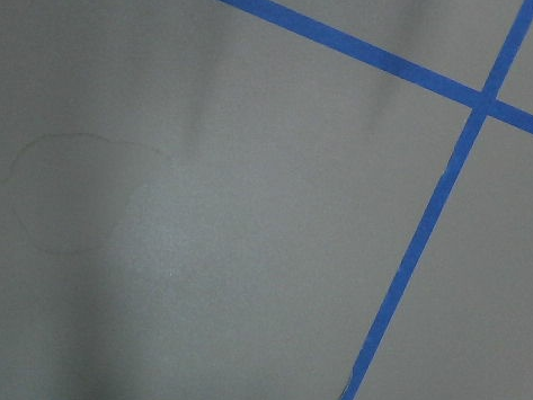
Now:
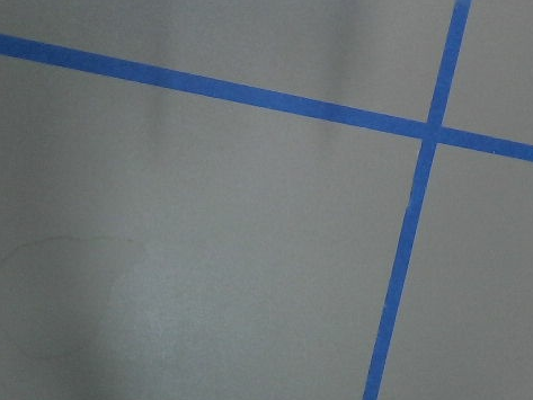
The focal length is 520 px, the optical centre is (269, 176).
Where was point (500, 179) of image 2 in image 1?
out of view
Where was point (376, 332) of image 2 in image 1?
[384, 294]
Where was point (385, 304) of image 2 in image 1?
[399, 268]
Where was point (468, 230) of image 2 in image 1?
[498, 210]
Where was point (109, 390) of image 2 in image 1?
[111, 297]
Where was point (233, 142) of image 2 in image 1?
[280, 72]
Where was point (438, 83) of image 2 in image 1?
[502, 53]
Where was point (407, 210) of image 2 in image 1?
[441, 177]
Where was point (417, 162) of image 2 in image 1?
[462, 131]
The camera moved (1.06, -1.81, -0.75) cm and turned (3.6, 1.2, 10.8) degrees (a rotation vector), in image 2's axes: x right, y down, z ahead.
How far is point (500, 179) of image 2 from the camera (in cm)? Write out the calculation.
Same point in image 1: out of view, so can't triangulate
Depth by eye ~ 31.0 cm
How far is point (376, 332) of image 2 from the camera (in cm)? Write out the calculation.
Same point in image 1: (384, 294)
Lens distortion: small
With the camera's turn undone = (384, 294) rotated by (-3.6, -1.2, -10.8) degrees = (398, 305)
Disparity in y = 305 - 332 = -27 px
Pixels from centre = 305 - 176 = 129 px
Depth = (focal length * move down - pixels from centre * move ahead) / disparity = (520 * (-1.81) - 129 * (-0.75)) / (-27) = (-941.2 - (-96.75)) / (-27) = -844.45 / (-27) = 31.3 cm
